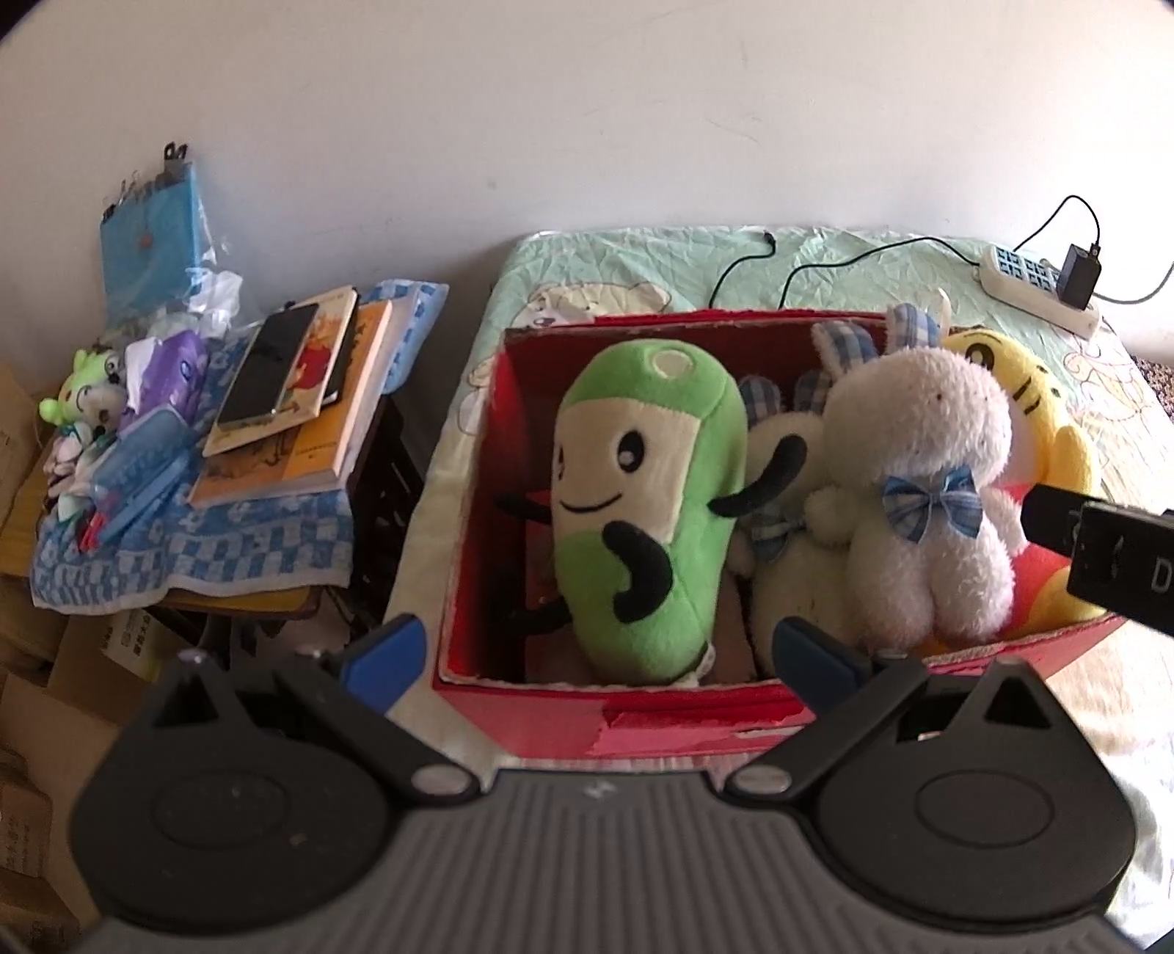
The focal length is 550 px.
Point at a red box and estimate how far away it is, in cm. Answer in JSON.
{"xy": [478, 664], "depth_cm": 20.0}
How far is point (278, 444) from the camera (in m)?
0.44
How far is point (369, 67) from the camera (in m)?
0.44
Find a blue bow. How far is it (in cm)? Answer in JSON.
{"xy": [910, 505], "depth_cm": 17.7}
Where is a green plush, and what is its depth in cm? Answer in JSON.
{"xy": [650, 494], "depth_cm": 18.0}
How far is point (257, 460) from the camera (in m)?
0.43
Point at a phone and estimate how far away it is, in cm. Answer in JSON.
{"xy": [254, 395], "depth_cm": 44.7}
